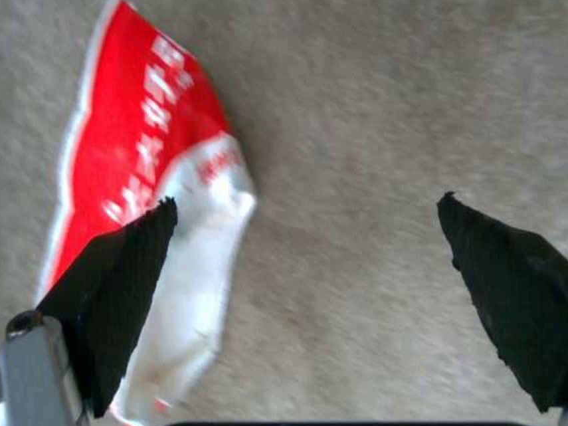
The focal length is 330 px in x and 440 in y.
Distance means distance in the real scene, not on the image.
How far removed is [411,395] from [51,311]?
19.2cm

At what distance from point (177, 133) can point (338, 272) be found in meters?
0.11

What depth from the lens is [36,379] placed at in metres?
0.06

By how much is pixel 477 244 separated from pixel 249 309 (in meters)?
0.13

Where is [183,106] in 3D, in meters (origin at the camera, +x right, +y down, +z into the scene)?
(-0.049, -0.039, 0.157)

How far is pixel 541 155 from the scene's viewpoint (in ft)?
0.56

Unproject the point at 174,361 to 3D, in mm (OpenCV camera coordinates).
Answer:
(-63, 64, 185)

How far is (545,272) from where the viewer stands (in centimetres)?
8.0

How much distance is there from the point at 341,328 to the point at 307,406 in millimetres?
44

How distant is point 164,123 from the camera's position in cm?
15.7

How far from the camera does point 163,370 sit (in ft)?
0.60

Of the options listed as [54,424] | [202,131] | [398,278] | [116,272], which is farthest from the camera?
[398,278]

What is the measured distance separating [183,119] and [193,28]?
0.150 feet

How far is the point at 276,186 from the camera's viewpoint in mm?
187

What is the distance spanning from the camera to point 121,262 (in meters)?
0.09

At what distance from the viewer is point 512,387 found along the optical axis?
190mm

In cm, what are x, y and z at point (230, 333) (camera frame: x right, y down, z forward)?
(-3.3, 5.6, 20.0)

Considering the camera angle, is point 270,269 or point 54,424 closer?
point 54,424

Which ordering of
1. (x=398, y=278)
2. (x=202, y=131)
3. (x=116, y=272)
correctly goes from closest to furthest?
(x=116, y=272)
(x=202, y=131)
(x=398, y=278)

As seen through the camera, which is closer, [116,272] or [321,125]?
[116,272]

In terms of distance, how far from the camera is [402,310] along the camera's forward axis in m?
0.19

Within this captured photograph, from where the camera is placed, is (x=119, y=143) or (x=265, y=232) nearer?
(x=119, y=143)

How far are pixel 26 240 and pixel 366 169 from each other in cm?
21.4
